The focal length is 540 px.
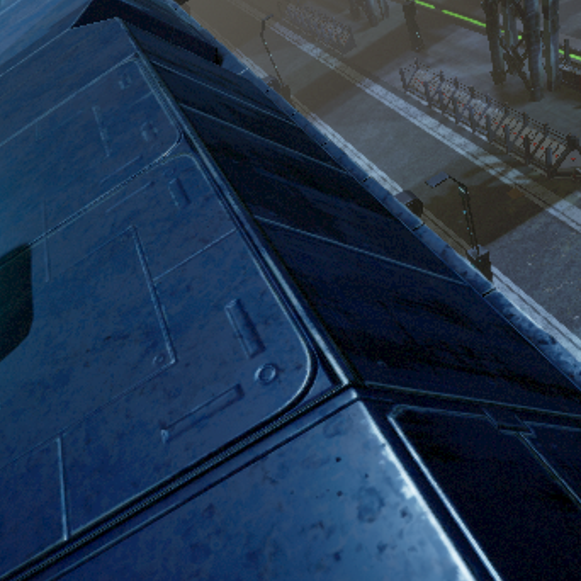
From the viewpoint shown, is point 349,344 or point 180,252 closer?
point 349,344

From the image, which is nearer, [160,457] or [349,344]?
[160,457]

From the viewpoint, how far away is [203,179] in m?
1.64

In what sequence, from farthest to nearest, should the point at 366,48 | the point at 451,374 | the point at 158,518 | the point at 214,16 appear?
the point at 214,16
the point at 366,48
the point at 451,374
the point at 158,518

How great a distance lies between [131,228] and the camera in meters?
1.63

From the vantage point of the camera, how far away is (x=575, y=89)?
24.1 metres

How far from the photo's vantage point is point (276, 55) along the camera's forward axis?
3982 cm

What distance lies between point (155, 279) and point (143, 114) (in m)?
1.04

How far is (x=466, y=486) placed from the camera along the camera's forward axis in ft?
2.71

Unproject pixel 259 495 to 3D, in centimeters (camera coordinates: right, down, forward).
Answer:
(-5, 34, 85)

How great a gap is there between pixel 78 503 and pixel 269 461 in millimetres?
404

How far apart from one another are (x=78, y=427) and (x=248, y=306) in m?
0.45

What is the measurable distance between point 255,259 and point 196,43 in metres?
3.73

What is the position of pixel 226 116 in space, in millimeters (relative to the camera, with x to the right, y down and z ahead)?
(-279, -723, 2426)

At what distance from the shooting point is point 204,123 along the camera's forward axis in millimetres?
2118

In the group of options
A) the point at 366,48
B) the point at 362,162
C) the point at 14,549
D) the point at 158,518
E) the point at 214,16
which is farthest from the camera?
the point at 214,16

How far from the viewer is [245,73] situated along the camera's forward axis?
4249 millimetres

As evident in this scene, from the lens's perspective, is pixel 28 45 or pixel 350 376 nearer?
pixel 350 376

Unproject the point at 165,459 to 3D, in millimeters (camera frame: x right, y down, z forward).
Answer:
(-236, 321, 981)

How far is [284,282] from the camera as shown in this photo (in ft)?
3.89

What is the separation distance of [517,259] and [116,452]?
20.0 metres

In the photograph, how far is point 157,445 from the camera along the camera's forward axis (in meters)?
1.01

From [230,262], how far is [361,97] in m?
31.7
